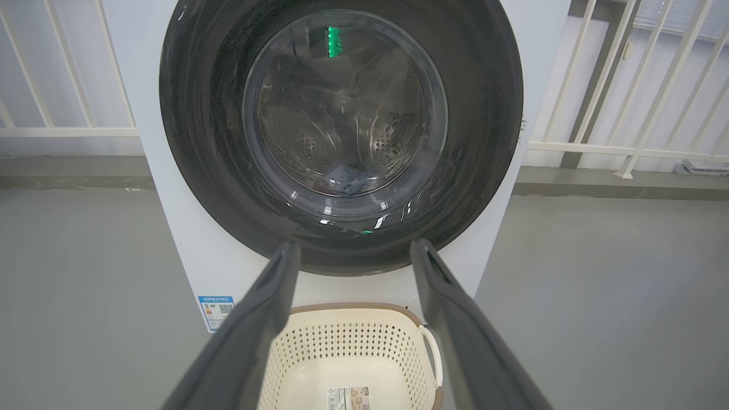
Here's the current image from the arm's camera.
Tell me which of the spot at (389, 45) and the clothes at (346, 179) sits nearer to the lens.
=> I'd say the spot at (389, 45).
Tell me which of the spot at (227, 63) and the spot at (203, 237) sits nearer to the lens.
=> I'd say the spot at (227, 63).
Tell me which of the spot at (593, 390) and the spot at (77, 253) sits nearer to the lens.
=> I'd say the spot at (593, 390).
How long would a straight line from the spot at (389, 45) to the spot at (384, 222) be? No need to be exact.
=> Best guess: 25 cm.
